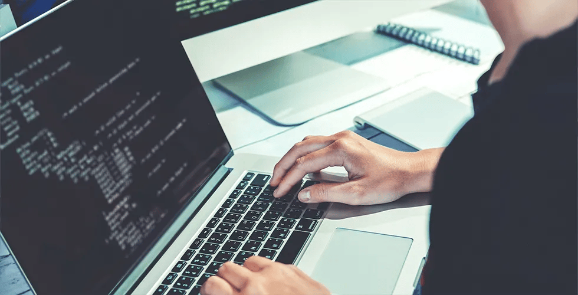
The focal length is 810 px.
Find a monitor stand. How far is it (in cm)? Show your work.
Pixel: (299, 87)
Endpoints: (218, 87), (388, 85)
Span in pixels = √((388 − 218)² + (87 − 85)²) = 170 px
Actual span ≈ 20.8 cm
Depth = focal length × actual span / span in pixels = 810 × 20.8 / 170 = 99.1 cm
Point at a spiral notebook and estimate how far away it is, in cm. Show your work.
Pixel: (430, 42)
Endpoints: (377, 26), (479, 58)
Span in pixels = √((479 − 377)² + (58 − 26)²) = 107 px
Actual span ≈ 13.9 cm
Depth = focal length × actual span / span in pixels = 810 × 13.9 / 107 = 105.2 cm
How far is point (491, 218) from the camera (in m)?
0.604
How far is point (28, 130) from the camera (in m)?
0.665
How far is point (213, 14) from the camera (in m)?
0.886
